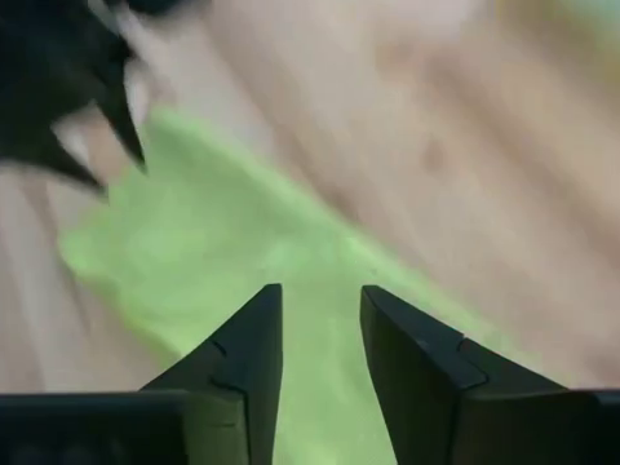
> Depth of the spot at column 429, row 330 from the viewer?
8.0 cm
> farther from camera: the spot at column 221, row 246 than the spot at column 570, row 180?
Yep
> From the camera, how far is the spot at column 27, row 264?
32.4 cm
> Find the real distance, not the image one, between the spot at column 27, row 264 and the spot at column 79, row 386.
11.3 cm
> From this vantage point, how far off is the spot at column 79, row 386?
28.2 cm
